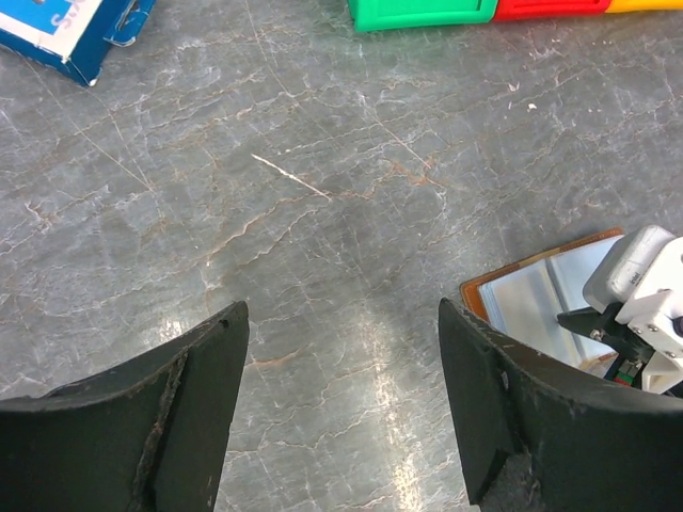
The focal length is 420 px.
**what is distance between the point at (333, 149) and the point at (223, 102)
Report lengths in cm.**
approx. 8.9 cm

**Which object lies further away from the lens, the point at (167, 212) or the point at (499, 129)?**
the point at (499, 129)

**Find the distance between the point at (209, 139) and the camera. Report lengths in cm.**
approx. 30.6 cm

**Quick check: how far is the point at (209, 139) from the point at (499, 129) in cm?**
approx. 24.4 cm

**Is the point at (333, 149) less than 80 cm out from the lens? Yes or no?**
yes

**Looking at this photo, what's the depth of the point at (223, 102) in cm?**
approx. 31.1 cm

